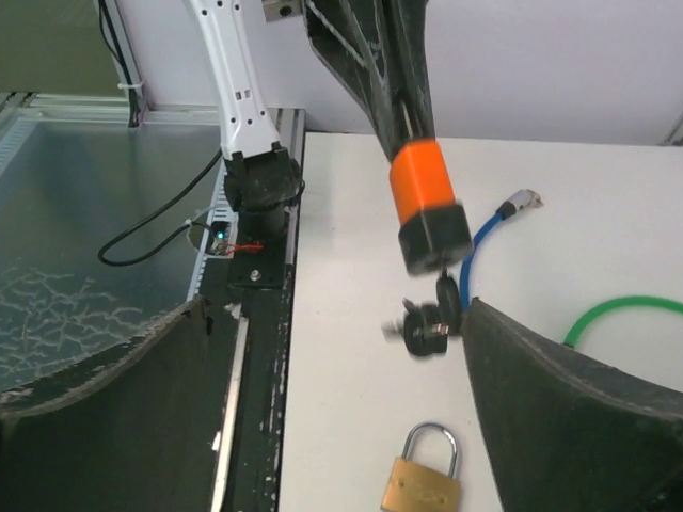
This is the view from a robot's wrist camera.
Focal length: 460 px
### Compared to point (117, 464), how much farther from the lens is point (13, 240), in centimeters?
Approx. 54.1 cm

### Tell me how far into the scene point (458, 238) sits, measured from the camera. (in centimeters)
Approx. 15.2 cm

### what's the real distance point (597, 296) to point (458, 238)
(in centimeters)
Approx. 55.3 cm

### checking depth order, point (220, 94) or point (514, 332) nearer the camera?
Point (514, 332)

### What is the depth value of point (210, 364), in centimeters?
Approx. 52.2 cm

